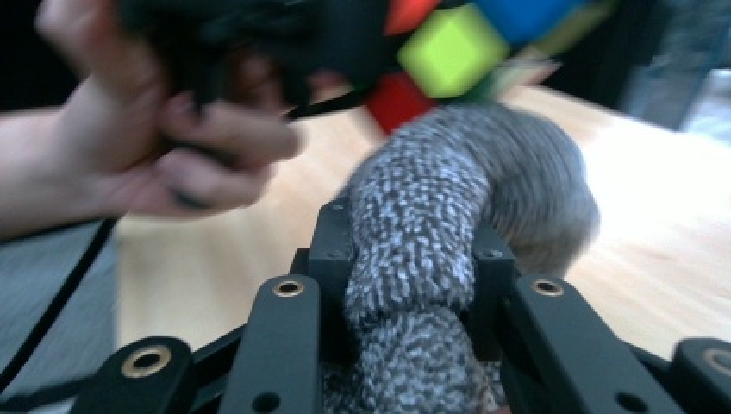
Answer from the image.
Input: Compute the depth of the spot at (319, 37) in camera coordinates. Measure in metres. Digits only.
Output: 0.087
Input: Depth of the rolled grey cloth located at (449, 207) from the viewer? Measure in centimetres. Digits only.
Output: 8.0
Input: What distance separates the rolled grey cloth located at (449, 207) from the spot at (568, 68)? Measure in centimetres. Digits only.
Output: 138.7
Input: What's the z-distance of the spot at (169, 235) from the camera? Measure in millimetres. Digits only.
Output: 296
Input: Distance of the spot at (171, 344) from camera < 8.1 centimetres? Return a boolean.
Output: True
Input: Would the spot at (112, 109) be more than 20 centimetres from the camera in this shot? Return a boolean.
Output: False
